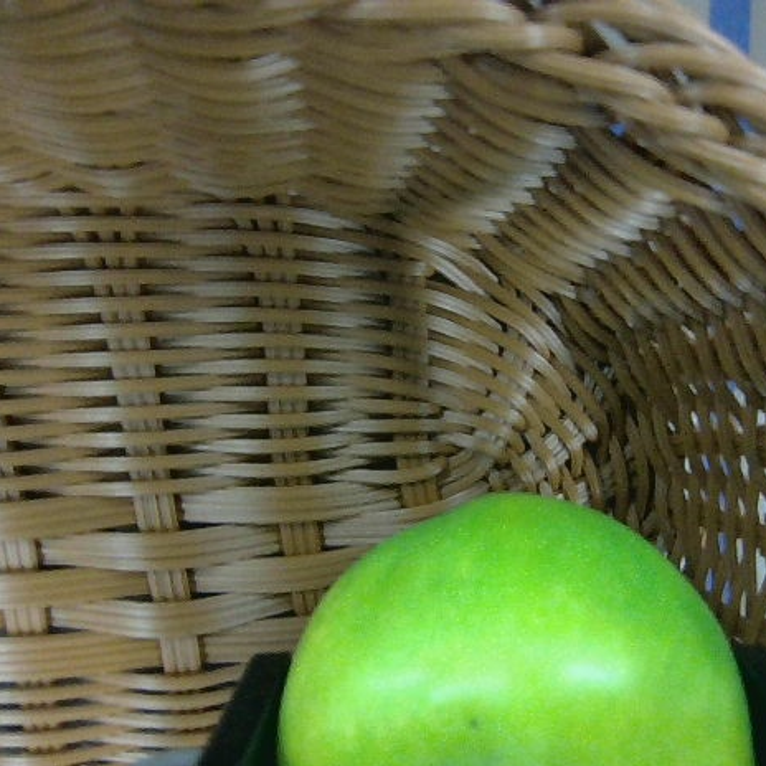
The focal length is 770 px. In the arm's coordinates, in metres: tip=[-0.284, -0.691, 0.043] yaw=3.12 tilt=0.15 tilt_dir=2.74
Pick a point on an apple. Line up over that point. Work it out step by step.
Apple: at (517, 644)
Where the gripper would land: (478, 604)
Offset right in the image ≈ -0.007 m, ignoring height (the point only appears right of the landing spot because of the viewpoint)
Offset up in the image ≈ 0.027 m, ignoring height (the point only appears below the landing spot because of the viewpoint)
Image right, in the arm's axes = (cos(yaw), sin(yaw)) = (cos(3.12), sin(3.12)) = (-1.000, 0.022)
Image up, in the arm's axes = (-sin(yaw), cos(yaw)) = (-0.022, -1.000)
Move = offset right · image right + offset up · image up = -0.007 · (-1.000, 0.022) + 0.027 · (-0.022, -1.000) = (0.006, -0.027) m
New position = tip + move = (-0.284, -0.691) + (0.006, -0.027) = (-0.278, -0.718) m
Distance to move = √(0.006² + (-0.027)²) = 0.028 m
Lined up before the move (within 0.02 m)? 0.028 ≥ 0.02, so no
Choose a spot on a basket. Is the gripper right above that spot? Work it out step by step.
Basket: at (289, 276)
Where the gripper would land: (478, 604)
Offset right in the image ≈ -0.043 m
Offset up in the image ≈ 0.082 m
Image right, in the arm's axes = (cos(yaw), sin(yaw)) = (cos(3.12), sin(3.12)) = (-1.000, 0.022)
Image up, in the arm's axes = (-sin(yaw), cos(yaw)) = (-0.022, -1.000)
Move = offset right · image right + offset up · image up = -0.043 · (-1.000, 0.022) + 0.082 · (-0.022, -1.000) = (0.041, -0.083) m
New position = tip + move = (-0.284, -0.691) + (0.041, -0.083) = (-0.243, -0.774) m
Distance to move = √(0.041² + (-0.083)²) = 0.093 m
Lined up (within 0.02 m)? 0.093 ≥ 0.02, so no
